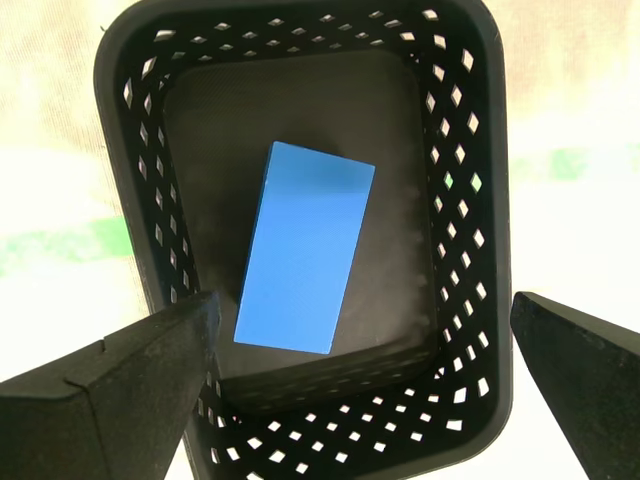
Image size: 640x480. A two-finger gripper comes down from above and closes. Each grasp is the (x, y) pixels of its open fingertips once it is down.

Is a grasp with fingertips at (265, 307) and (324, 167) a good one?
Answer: No

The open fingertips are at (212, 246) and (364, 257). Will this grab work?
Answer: Yes

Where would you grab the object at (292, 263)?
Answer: [[225, 227], [357, 252]]

